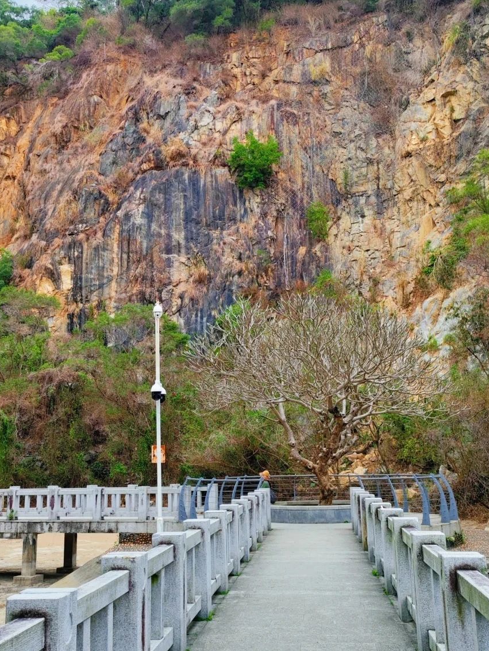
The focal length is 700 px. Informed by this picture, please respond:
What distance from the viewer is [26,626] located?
326cm

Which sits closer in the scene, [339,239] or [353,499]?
[353,499]

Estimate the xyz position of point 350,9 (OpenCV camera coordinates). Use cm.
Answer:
(786, -2353, 5235)

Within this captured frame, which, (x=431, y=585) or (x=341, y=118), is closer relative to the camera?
(x=431, y=585)

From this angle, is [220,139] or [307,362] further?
[220,139]

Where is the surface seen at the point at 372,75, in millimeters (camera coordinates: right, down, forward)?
(8873, -17413, 49027)

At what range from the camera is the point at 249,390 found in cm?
2449

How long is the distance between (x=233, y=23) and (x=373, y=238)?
23450mm

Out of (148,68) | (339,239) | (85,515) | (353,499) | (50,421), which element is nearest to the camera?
(353,499)

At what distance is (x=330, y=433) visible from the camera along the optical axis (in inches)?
929

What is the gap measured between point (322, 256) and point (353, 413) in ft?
74.2

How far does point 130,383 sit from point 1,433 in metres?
6.86

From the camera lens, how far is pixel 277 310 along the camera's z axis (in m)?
39.0

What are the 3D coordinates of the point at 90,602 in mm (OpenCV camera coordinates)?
(-868, 1563, 3962)

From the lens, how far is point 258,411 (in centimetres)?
2804

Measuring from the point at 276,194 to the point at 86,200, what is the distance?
13.0 meters

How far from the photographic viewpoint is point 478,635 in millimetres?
4165

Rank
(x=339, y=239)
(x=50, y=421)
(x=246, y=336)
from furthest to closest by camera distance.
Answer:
(x=339, y=239), (x=50, y=421), (x=246, y=336)

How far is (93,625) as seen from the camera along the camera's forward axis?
4.28 m

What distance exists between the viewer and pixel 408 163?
142ft

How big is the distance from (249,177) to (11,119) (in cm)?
2654

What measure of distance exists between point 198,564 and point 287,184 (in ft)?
135

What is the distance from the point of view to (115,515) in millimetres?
22391
